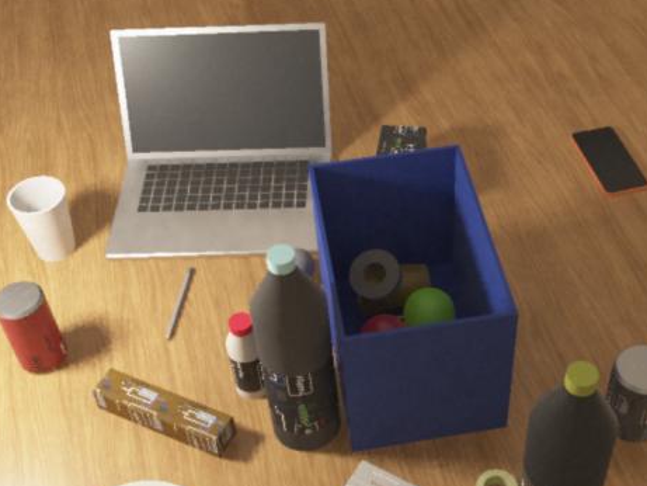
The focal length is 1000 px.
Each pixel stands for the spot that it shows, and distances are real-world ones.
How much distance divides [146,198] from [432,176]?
49.6 cm

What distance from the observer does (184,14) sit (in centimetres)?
198.4

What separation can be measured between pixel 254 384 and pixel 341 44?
2.666 feet

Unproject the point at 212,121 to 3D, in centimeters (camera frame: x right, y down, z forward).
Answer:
(-17.8, -19.5, 163.6)

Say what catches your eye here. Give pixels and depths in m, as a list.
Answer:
- cup [48, 224]: 1.464 m
- can [640, 391]: 1.144 m

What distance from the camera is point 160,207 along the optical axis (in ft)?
5.174

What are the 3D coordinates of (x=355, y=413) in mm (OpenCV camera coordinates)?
(39, 204, 1186)

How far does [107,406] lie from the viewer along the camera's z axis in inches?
51.43

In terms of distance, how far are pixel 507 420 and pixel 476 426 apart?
0.040 metres

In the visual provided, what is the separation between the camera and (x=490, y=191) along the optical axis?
1.563 m

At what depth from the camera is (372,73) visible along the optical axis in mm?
1805

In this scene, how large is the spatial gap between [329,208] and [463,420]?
0.339 meters

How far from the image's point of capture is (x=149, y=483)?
121.0 cm

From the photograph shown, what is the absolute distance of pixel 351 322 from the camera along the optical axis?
1.391m

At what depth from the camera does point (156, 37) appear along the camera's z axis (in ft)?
5.243
